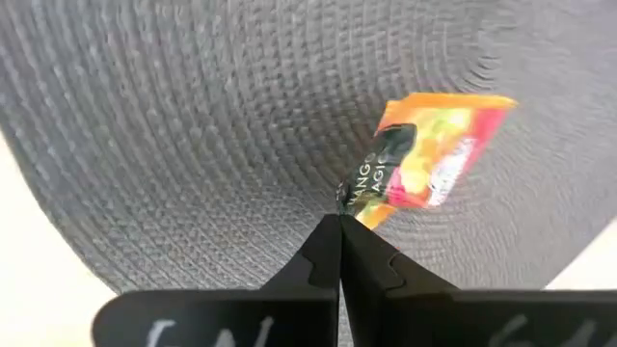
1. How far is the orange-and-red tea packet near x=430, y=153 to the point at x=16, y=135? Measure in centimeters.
~12.7 cm
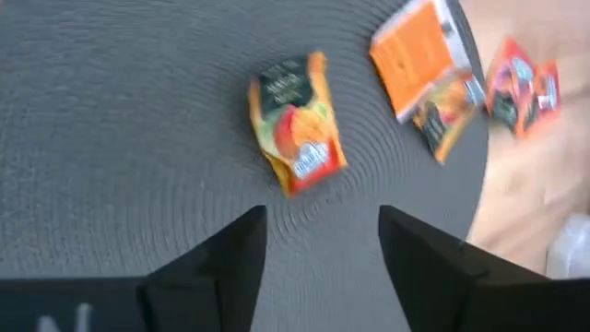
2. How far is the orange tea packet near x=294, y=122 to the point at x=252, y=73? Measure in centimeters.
~3.9 cm
